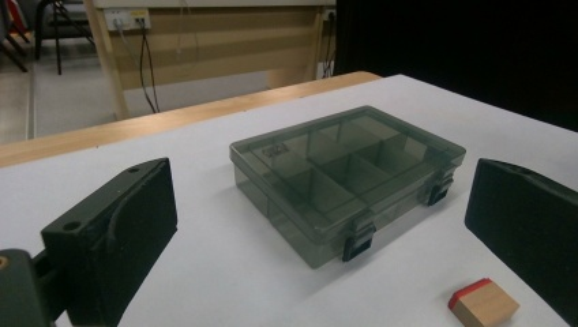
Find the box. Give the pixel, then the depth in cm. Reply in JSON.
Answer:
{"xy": [348, 179], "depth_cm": 25.1}

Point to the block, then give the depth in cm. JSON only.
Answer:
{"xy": [481, 304], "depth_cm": 19.2}

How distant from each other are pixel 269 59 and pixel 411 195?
5.312 feet

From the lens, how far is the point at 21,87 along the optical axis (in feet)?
7.308

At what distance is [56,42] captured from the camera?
2.554 m

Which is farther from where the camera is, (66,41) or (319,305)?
(66,41)

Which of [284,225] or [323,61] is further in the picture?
[323,61]

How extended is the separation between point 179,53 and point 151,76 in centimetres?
17.3

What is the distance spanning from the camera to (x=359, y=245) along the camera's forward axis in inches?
8.74

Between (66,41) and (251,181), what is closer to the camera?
(251,181)

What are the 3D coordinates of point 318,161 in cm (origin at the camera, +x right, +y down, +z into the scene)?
(2.9, -0.1, 27.5)

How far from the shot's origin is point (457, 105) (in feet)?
1.705

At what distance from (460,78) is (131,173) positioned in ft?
3.988

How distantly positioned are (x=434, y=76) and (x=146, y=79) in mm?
1279

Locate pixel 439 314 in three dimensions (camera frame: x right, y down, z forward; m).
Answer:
(0.104, 0.104, 0.200)

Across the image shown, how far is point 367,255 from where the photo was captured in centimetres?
23.8

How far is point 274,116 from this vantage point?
44.3 centimetres

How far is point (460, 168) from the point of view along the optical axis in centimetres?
35.3

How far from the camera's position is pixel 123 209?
6.3 centimetres
